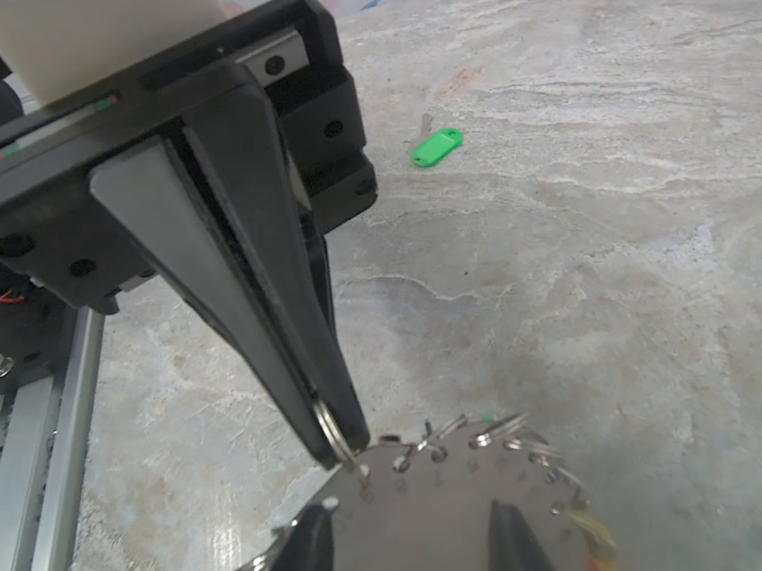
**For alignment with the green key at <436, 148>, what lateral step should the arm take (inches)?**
1.0 inches to the right.

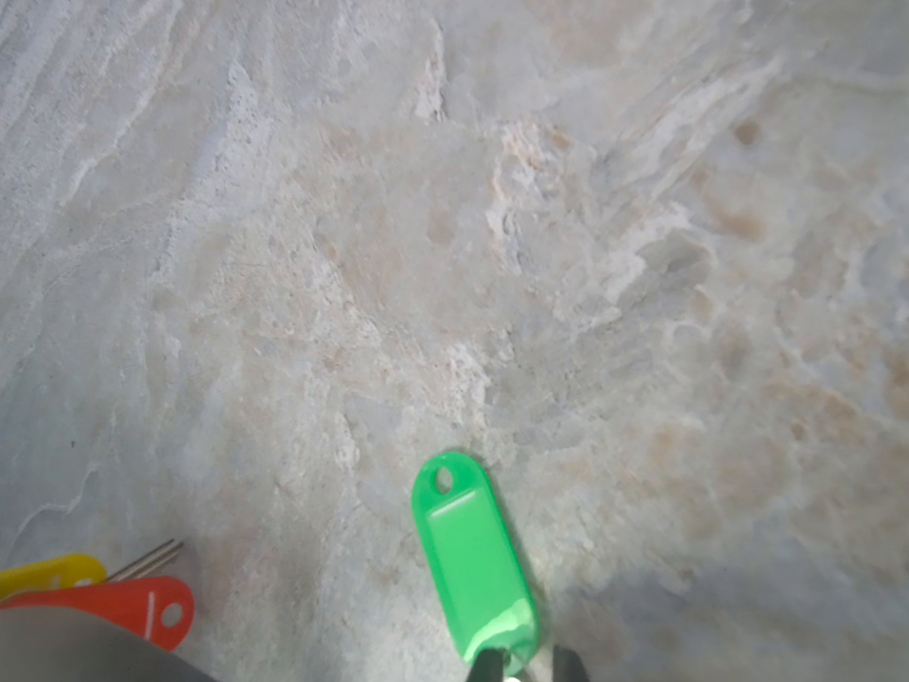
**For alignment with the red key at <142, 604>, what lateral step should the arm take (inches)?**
4.1 inches to the left.

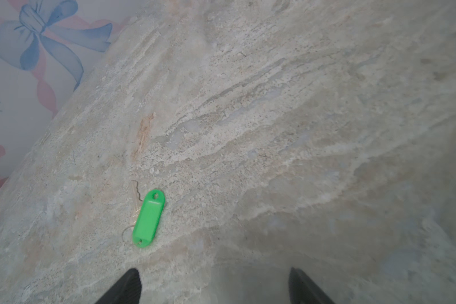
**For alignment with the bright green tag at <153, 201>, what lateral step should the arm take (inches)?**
2.1 inches to the left.

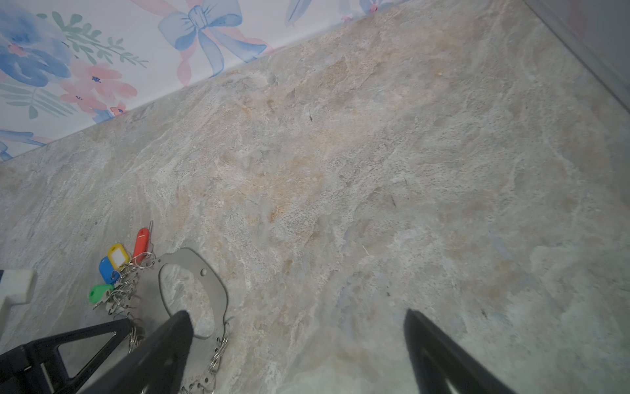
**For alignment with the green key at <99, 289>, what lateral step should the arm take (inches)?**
11.0 inches to the left.

